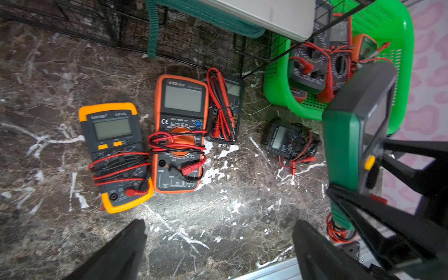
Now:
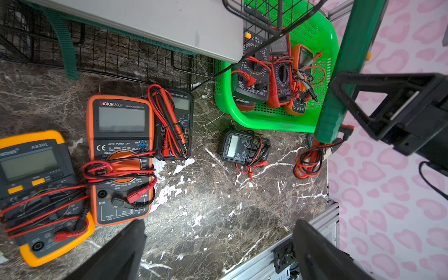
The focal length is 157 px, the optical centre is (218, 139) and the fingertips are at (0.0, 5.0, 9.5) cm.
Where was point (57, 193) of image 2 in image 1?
[129, 155]
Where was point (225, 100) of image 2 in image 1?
[280, 85]
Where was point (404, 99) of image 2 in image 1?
out of view
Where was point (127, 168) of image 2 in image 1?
[184, 142]
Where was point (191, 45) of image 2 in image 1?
[265, 20]
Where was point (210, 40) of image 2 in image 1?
[283, 15]
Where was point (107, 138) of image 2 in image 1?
[170, 113]
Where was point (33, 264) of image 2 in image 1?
[109, 210]
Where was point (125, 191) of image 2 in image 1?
[180, 164]
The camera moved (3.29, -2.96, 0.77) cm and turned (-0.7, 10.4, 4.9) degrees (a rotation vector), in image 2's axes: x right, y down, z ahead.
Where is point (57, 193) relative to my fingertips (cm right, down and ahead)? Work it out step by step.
Same point in image 1: (129, 155)
Lens distortion: small
With the camera's turn undone = (129, 155) rotated by (0.7, -10.4, -4.9) degrees = (89, 165)
Disparity in x = 89 - 57 = 32 px
Pixels from centre = 89 - 218 = -129 px
Depth = (focal length × move right - pixels from centre × move ahead) / disparity = (157 × 3.29 - (-129) × 0.77) / 32 = (516.53 - (-99.33)) / 32 = 615.86 / 32 = 19.2 cm
Right of the camera ≈ -19.7 cm
Down from the camera ≈ 6.2 cm
Offset = (right, down, depth) - fingertips = (-19.7, 6.2, 19.2) - (0.0, 5.0, 9.5) = (-19.7, 1.2, 9.7) cm
Between the fingers? no
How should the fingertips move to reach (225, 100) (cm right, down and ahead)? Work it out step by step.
Same point in image 1: (280, 85)
Lens distortion: small
With the camera's turn undone = (280, 85) rotated by (0.7, -10.4, -4.9) degrees = (245, 82)
Disparity in x = 245 - 225 = 20 px
Pixels from centre = 245 - 218 = 27 px
Depth = (focal length × move right - pixels from centre × move ahead) / disparity = (157 × 3.29 - 27 × 0.77) / 20 = (516.53 - 20.79) / 20 = 495.74 / 20 = 24.8 cm
Right of the camera ≈ 1.0 cm
Down from the camera ≈ -5.8 cm
Offset = (right, down, depth) - fingertips = (1.0, -5.8, 24.8) - (0.0, 5.0, 9.5) = (1.0, -10.8, 15.3) cm
Between the fingers? no
